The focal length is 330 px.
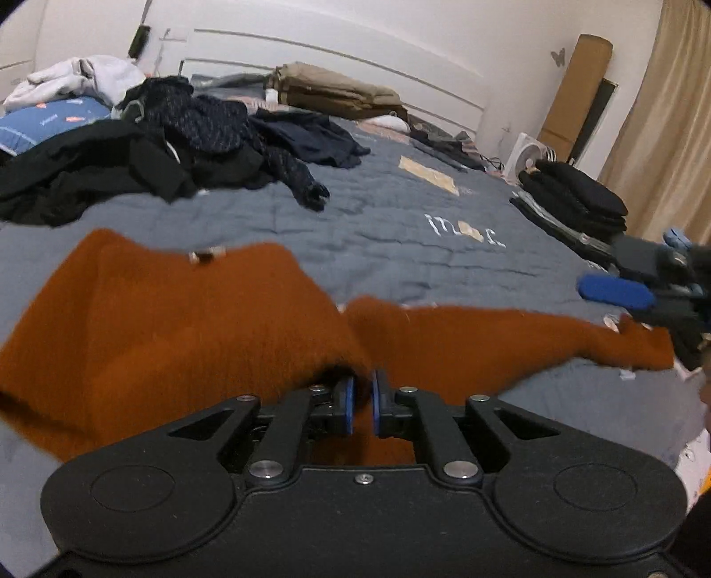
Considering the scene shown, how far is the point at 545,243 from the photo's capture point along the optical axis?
77.4 centimetres

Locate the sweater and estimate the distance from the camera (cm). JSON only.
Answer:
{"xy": [186, 320], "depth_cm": 18.2}

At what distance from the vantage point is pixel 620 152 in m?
1.344

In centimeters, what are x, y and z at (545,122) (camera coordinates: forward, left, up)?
(176.5, -120.1, 113.8)

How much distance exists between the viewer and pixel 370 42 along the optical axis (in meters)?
1.335

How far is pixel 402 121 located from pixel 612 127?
4.324 ft

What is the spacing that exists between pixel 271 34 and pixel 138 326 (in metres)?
1.656

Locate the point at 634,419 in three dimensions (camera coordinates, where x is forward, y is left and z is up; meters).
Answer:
(0.322, -0.373, -0.174)

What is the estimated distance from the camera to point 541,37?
1.453m

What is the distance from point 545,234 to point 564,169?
22.2 centimetres

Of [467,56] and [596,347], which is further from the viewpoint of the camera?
[467,56]

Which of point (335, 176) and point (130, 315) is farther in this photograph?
point (335, 176)

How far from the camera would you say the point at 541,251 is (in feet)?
2.331

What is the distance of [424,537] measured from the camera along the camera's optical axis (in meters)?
0.043

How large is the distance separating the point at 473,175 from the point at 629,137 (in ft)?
3.769

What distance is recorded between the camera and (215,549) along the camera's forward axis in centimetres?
3.7

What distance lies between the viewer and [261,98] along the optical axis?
115.9cm

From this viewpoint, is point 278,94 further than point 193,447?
Yes
